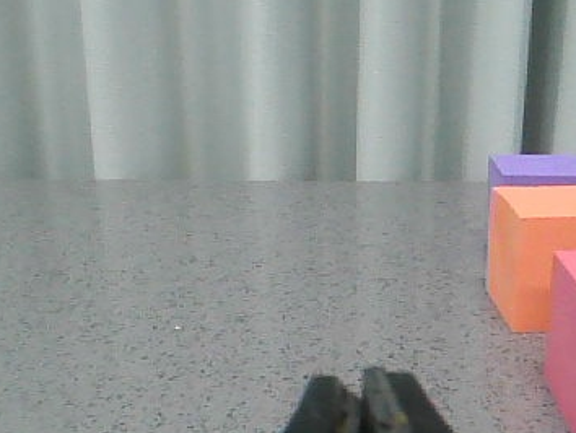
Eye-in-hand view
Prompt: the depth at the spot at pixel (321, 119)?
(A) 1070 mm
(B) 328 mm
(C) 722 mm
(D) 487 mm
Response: C

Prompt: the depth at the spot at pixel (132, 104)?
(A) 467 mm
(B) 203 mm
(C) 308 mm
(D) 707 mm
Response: D

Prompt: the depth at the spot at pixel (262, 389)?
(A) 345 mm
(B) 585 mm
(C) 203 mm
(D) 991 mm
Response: A

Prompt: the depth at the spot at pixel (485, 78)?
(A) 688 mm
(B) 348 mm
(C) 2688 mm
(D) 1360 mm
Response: A

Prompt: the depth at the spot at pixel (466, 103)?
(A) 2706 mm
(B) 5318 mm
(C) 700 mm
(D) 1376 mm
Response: C

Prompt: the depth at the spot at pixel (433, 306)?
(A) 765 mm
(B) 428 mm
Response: B

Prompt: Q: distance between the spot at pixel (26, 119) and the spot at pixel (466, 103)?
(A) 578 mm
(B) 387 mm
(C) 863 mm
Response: B

